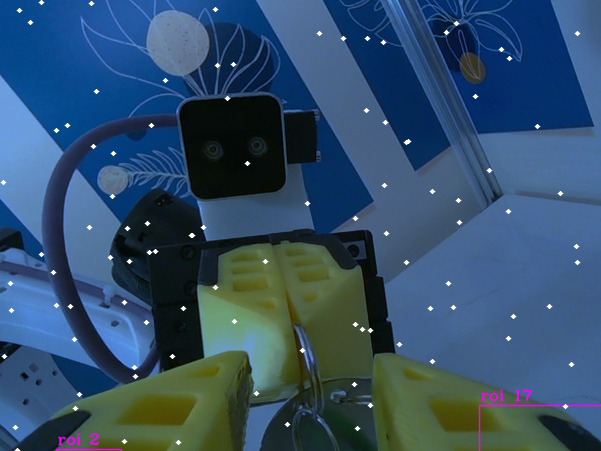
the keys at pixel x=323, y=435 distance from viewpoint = 9.2 cm.
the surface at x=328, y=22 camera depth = 72.6 cm.
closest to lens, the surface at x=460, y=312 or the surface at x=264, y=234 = The surface at x=264, y=234.
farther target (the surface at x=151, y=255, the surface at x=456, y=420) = The surface at x=151, y=255.
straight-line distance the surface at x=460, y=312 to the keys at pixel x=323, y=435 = 55.4 cm.
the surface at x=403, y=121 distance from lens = 79.5 cm.
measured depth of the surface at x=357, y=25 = 73.9 cm.
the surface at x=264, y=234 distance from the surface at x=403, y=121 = 68.9 cm.
